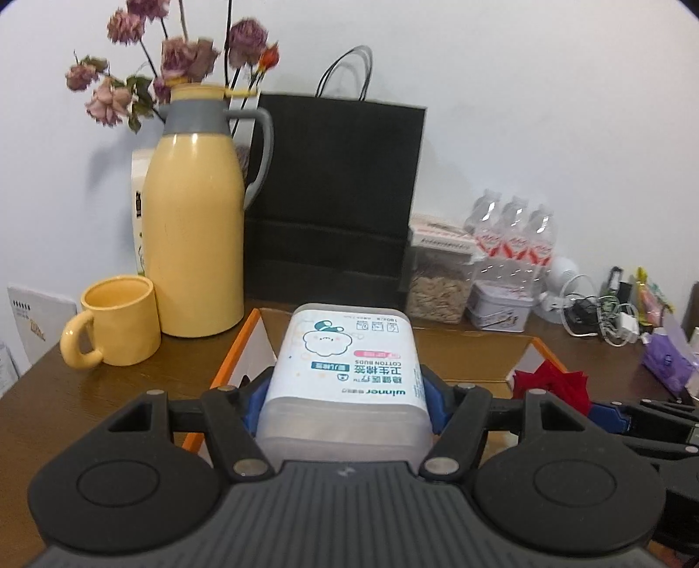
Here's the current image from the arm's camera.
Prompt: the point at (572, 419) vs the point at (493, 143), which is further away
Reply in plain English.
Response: the point at (493, 143)

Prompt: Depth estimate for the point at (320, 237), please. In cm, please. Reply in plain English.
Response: Roughly 48.3 cm.

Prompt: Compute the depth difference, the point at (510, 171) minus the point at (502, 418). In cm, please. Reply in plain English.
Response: 44.4 cm, approximately.

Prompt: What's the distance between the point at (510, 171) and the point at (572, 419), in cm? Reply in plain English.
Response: Close to 58.9 cm.

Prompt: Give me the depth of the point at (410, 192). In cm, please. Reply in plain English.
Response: 44.9 cm, roughly.

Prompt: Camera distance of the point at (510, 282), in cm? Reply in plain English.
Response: 56.7 cm from the camera.

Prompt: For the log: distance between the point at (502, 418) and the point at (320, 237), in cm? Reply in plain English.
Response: About 41.9 cm.

